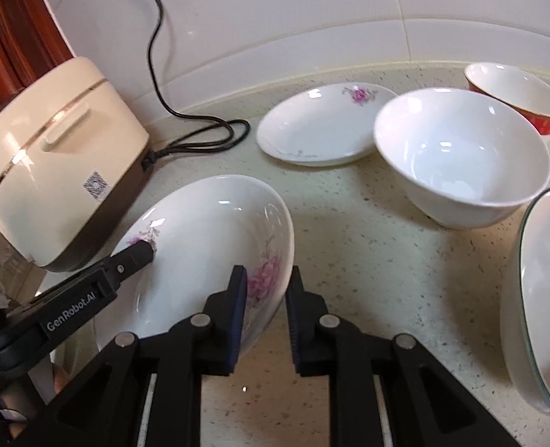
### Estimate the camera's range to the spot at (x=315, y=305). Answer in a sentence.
Relative to the camera, the spot at (x=315, y=305) sits at a depth of 90 mm.

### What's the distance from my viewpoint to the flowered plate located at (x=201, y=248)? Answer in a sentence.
The flowered plate located at (x=201, y=248) has a depth from the camera of 175 mm.

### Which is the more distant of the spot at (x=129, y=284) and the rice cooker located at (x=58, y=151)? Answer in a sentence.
Measured from the camera, the farther of the spot at (x=129, y=284) and the rice cooker located at (x=58, y=151) is the rice cooker located at (x=58, y=151).

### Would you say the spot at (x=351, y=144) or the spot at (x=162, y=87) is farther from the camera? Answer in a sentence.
From the camera's viewpoint, the farther of the spot at (x=351, y=144) and the spot at (x=162, y=87) is the spot at (x=162, y=87).

